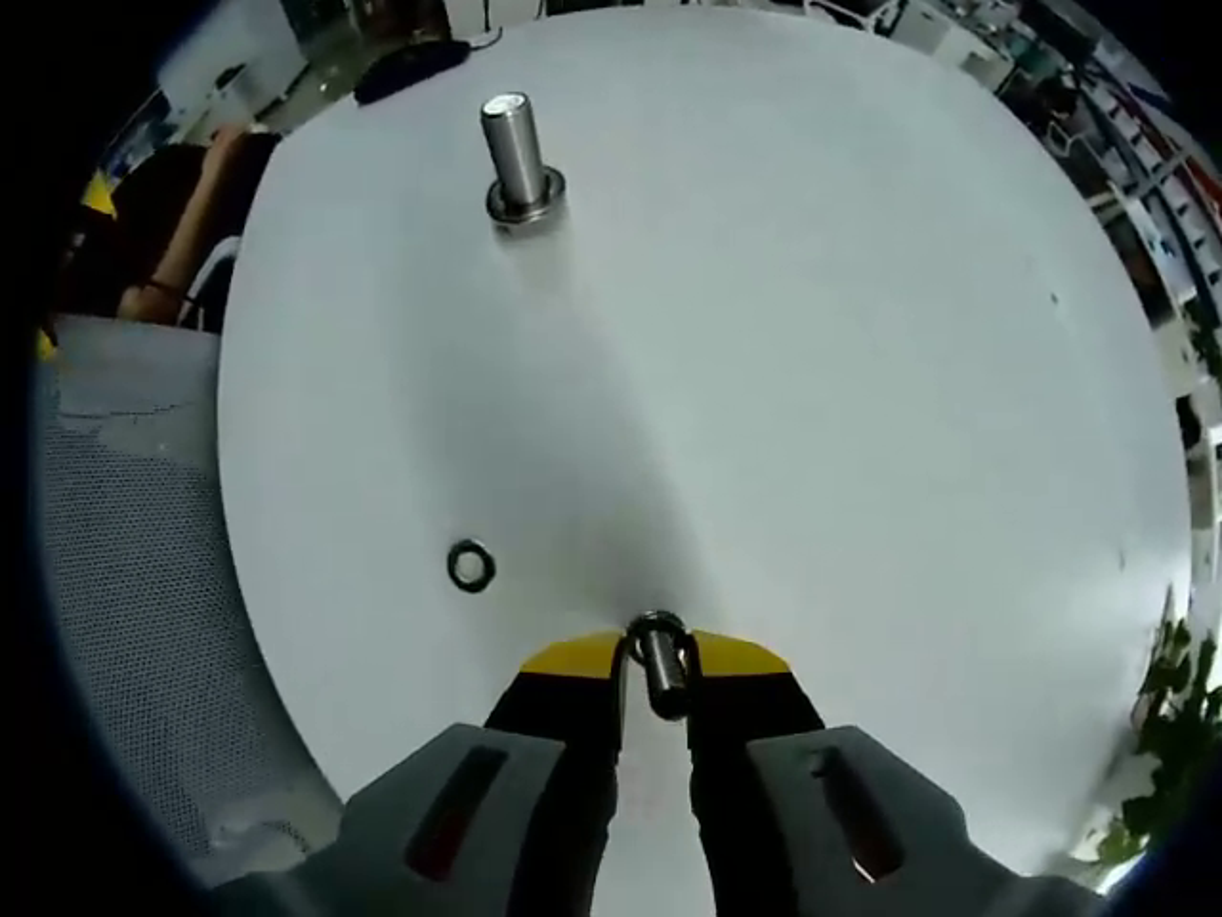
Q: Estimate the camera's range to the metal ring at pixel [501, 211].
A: about 14.0 centimetres
